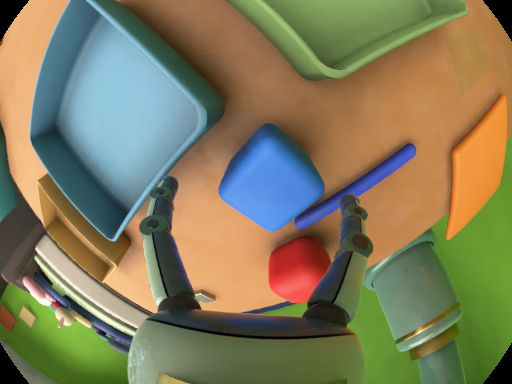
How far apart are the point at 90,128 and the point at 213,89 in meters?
0.141

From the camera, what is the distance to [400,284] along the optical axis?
9.51 inches

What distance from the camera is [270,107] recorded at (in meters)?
0.117

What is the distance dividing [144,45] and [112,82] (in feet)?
0.274

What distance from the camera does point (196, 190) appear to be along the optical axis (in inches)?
6.21

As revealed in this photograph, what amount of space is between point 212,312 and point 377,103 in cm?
16.1

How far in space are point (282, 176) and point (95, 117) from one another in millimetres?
182

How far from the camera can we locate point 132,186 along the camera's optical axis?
0.154 m

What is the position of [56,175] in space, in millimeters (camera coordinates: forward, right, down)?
(103, -211, -17)

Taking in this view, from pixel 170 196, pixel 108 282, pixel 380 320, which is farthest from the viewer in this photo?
pixel 380 320

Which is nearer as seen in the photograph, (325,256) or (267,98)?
(267,98)

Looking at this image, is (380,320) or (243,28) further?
(380,320)

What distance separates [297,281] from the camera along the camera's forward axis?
0.138m

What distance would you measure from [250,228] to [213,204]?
0.148ft

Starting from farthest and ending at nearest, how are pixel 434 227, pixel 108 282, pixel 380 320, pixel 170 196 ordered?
pixel 380 320
pixel 434 227
pixel 108 282
pixel 170 196

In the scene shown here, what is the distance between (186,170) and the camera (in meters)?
0.147

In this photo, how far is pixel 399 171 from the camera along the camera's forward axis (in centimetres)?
13.6

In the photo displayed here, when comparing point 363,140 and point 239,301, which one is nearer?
point 363,140

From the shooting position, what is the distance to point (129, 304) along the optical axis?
3.892 ft

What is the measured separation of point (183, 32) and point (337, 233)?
23.5 centimetres

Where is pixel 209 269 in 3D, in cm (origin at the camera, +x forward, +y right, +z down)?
(22.8, -6.5, 10.8)

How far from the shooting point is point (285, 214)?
104 millimetres

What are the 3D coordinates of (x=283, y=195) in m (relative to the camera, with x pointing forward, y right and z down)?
(0.097, 0.015, 0.002)
